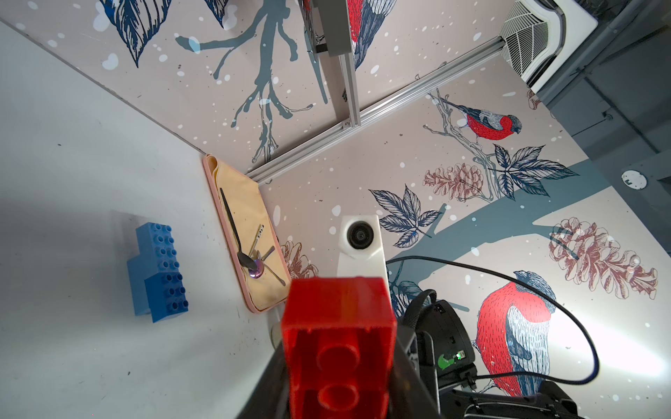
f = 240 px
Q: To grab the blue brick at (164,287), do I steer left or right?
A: left
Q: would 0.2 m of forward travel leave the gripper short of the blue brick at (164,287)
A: No.
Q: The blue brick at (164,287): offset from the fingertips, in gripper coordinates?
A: Left: 0.199 m; down: 0.117 m; forward: 0.142 m.
